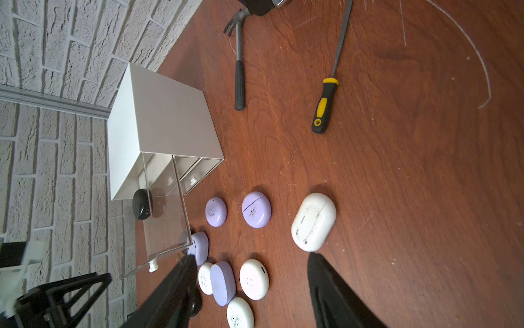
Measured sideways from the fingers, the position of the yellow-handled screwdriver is eight centimetres right.
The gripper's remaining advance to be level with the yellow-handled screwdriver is sixteen centimetres.
